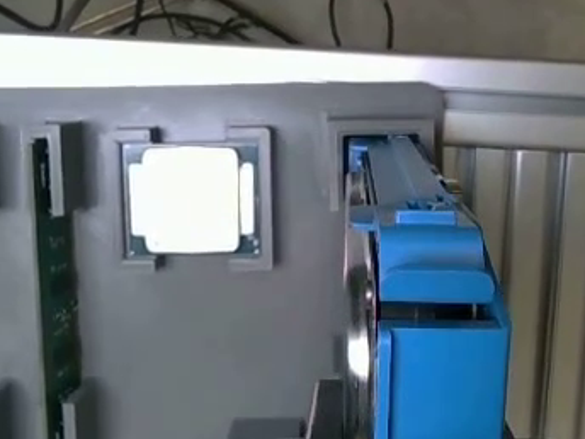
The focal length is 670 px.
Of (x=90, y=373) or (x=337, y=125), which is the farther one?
(x=90, y=373)

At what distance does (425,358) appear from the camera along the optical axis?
9.6cm

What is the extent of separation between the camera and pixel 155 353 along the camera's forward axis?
11.64 inches

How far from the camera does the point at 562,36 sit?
1.029 metres

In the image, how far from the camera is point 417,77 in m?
0.276

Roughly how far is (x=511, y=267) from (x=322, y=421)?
7.53 inches

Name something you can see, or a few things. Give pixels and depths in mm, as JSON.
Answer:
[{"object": "green memory stick", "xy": [56, 313], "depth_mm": 285}, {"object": "grey plastic holder", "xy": [235, 349], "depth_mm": 293}, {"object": "square silver processor chip", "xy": [187, 201], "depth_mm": 270}, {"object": "disk", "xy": [441, 366], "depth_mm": 96}]

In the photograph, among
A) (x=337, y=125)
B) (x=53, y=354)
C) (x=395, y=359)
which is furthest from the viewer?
(x=53, y=354)

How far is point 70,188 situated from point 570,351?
223 mm

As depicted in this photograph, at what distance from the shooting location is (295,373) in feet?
0.966

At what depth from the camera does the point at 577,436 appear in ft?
0.984

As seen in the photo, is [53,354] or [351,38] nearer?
[53,354]

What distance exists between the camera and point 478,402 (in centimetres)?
9.6

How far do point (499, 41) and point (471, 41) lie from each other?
0.044 m

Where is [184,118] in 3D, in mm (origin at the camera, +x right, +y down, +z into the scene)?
(-43, -41, 274)

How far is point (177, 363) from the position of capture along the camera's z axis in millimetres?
296

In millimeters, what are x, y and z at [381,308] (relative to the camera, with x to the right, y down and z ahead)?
(13, 13, 99)

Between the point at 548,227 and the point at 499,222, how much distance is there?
22 mm
